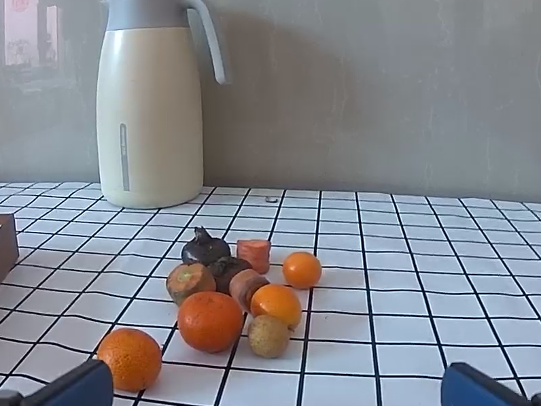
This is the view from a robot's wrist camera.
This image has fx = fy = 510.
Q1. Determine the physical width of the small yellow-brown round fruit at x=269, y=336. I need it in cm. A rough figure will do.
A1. Just about 3 centimetres.

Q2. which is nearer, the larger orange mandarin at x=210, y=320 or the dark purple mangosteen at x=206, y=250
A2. It's the larger orange mandarin.

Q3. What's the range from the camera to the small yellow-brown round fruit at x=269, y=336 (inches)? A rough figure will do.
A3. Estimated at 13 inches.

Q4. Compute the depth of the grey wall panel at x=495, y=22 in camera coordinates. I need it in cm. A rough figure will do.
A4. 60 centimetres, roughly.

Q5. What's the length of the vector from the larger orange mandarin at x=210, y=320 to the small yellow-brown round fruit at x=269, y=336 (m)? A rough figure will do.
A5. It's about 0.04 metres.

